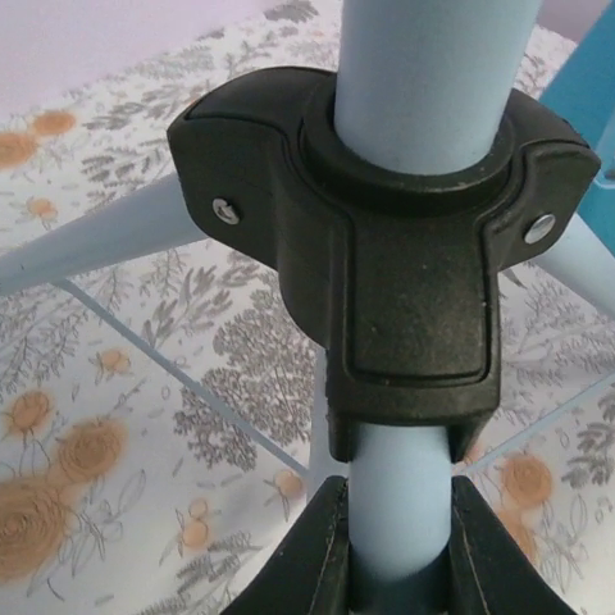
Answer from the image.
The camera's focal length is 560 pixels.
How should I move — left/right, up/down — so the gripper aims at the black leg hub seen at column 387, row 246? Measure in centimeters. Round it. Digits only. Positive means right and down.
[0, -5]
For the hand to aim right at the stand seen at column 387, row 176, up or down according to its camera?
up
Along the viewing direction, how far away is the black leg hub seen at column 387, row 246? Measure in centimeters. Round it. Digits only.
7
